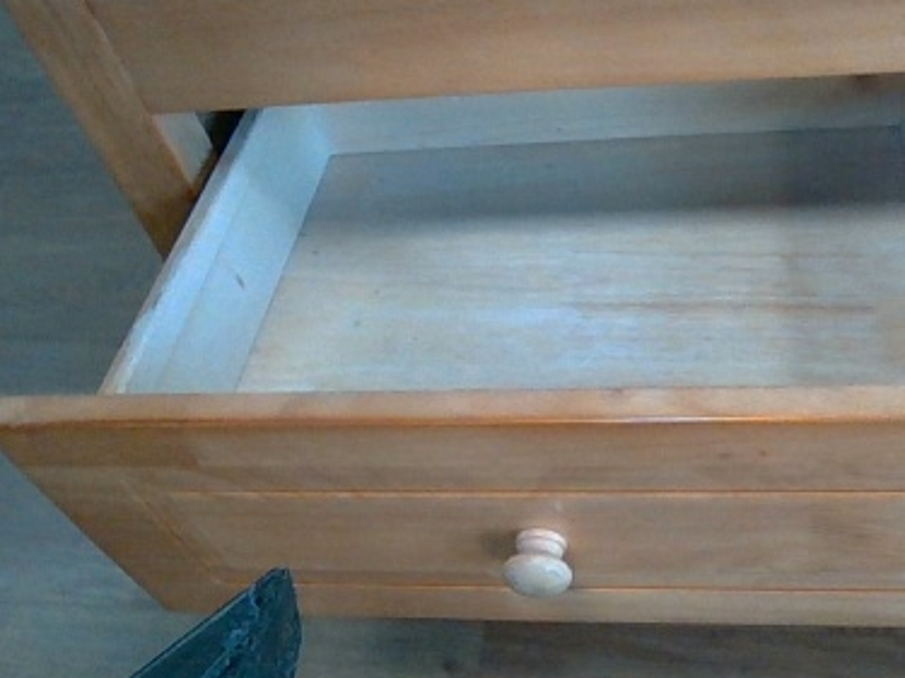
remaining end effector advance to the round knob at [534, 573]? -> ~0.181 m
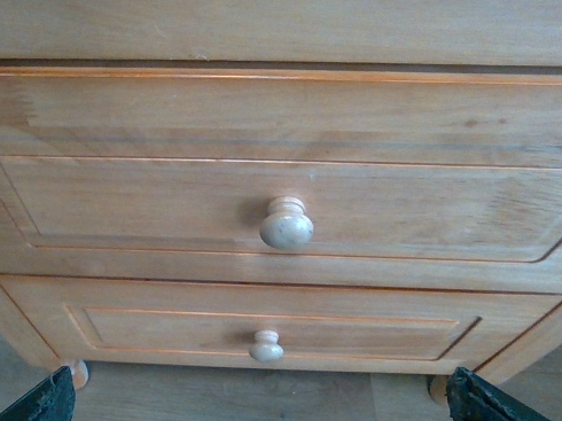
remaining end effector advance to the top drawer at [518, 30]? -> ~0.094 m
